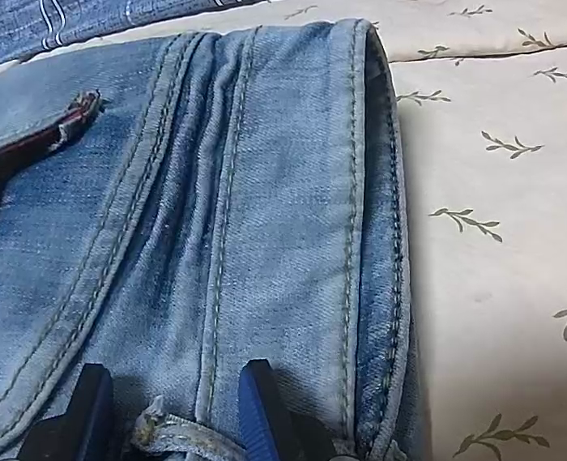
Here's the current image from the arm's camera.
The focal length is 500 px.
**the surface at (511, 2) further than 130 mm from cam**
yep

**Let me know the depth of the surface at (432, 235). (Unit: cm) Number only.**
17.0

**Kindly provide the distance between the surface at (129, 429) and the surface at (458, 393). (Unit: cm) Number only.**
9.1

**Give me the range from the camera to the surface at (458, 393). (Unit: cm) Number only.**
13.2

